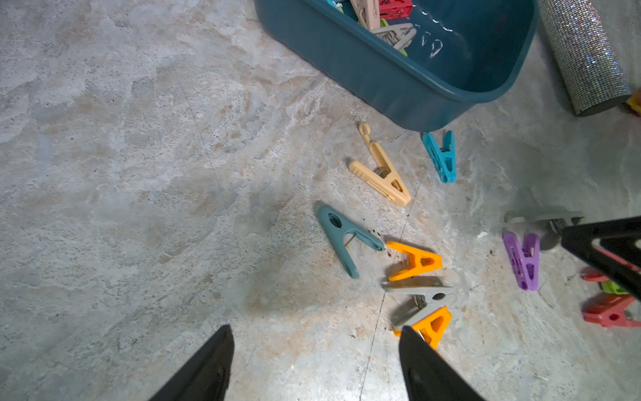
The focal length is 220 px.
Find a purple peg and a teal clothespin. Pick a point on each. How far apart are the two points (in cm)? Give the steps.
Purple peg: at (524, 256), depth ≈ 20.4 cm
Teal clothespin: at (444, 156), depth ≈ 21.0 cm
Difference across the image ≈ 11.1 cm
Depth difference = 21.0 − 20.4 = 0.6 cm
Straight-line distance = √(difference across the image² + depth difference²) = √(11.1² + 0.6²) = 11.1 cm
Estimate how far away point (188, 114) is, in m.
0.191
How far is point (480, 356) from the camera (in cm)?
18.1
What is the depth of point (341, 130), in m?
0.210
